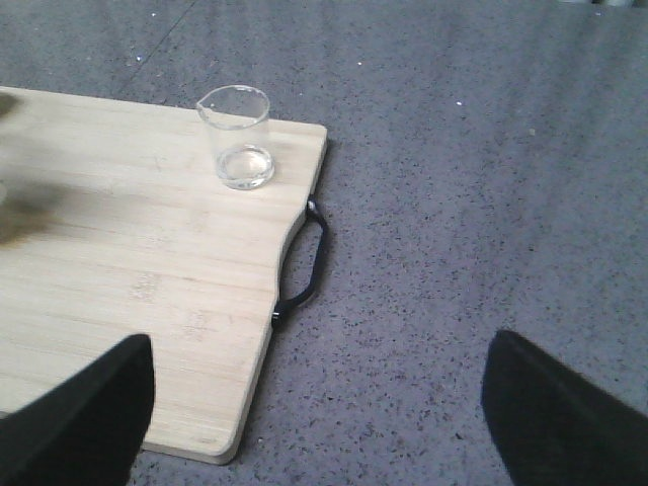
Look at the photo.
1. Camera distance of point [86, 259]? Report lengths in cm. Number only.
32.4
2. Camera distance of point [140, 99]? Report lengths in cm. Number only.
47.8
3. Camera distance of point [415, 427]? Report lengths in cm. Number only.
27.3
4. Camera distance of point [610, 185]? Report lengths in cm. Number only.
40.4
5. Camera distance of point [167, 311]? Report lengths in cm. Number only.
29.9
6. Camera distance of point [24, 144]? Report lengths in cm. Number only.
40.4
